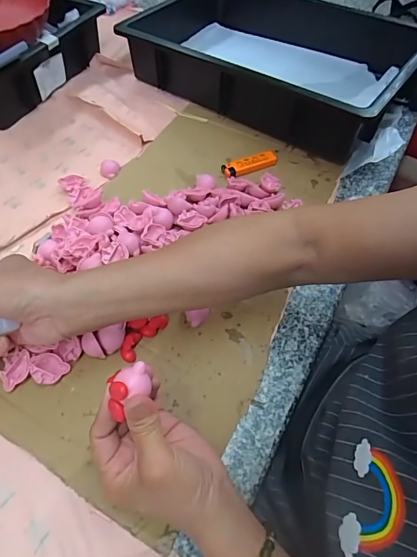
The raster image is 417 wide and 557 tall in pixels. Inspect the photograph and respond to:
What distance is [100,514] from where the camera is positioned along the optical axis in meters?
0.331

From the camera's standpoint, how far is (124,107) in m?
0.628

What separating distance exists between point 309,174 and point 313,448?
1.200 feet

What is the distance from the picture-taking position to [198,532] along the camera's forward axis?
291 mm

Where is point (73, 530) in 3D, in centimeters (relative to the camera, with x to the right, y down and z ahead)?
(-11.0, 20.2, 32.5)

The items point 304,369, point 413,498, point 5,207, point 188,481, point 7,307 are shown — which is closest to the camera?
point 413,498

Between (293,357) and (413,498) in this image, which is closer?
(413,498)

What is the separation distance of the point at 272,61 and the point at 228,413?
73.5cm

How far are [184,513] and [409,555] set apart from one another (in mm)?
142

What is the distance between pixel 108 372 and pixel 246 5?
2.526ft

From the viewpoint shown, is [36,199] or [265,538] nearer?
[265,538]

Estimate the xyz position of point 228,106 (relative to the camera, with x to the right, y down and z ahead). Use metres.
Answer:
(0.033, -0.283, 0.617)

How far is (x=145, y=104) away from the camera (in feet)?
2.117

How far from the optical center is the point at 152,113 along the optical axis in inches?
24.82

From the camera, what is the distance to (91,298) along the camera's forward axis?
12.61 inches

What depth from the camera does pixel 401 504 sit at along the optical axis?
24.5 cm

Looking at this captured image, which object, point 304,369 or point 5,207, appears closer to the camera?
point 304,369

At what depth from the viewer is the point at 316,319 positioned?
44.2 centimetres

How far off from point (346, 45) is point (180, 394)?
0.712 metres

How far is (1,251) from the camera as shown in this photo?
0.468m

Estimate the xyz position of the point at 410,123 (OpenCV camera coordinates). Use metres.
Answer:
(0.354, -0.273, 0.676)

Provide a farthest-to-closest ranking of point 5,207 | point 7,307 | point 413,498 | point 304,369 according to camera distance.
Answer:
point 5,207, point 304,369, point 7,307, point 413,498

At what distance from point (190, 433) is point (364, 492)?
5.44 inches
